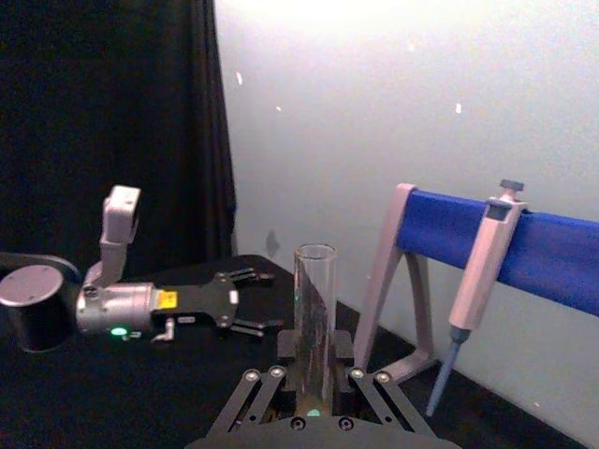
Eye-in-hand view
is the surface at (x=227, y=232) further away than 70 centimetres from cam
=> yep
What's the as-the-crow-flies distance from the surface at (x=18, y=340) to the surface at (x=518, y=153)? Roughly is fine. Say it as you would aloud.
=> fifty-eight centimetres
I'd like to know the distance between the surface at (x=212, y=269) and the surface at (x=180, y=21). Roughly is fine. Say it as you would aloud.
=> sixty-four centimetres
